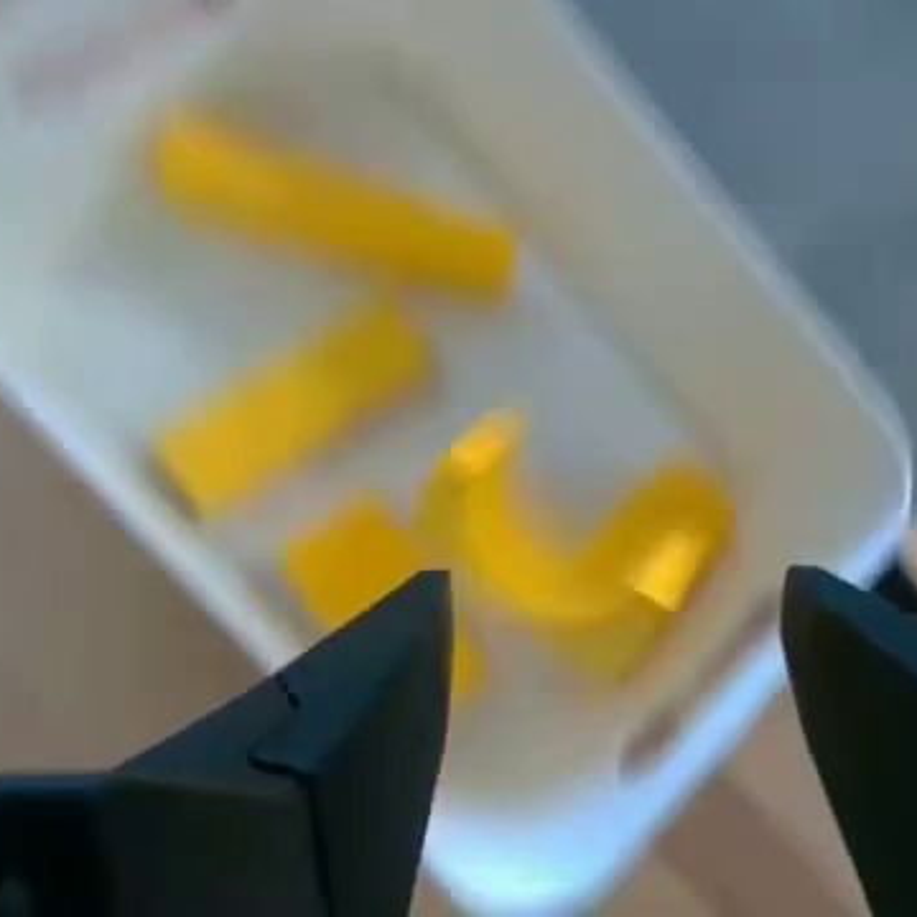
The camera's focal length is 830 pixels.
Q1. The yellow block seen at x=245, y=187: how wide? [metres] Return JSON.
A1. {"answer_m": 0.023}

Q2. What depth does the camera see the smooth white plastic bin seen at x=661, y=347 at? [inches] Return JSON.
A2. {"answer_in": 9.7}

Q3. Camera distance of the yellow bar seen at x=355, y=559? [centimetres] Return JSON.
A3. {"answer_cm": 22.5}

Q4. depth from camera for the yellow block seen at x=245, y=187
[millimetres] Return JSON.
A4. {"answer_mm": 211}

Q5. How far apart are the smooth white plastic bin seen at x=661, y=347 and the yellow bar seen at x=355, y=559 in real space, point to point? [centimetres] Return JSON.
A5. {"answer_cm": 10.7}

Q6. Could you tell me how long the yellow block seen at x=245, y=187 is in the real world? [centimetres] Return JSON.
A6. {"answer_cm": 9.7}

